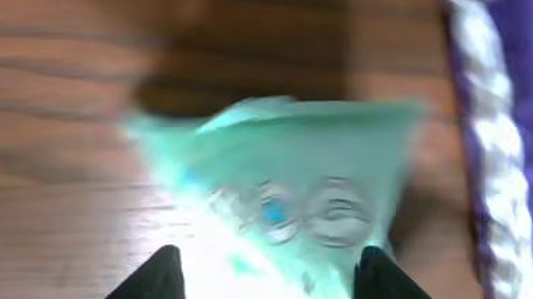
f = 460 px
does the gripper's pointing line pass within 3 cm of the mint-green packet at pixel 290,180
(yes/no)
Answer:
Yes.
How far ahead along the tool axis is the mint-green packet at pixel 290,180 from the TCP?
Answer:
About 4 cm, forward only.
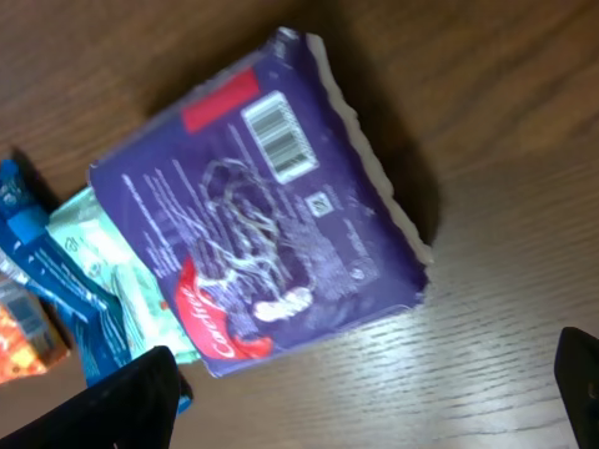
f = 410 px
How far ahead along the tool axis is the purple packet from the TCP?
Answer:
About 9 cm, forward only.
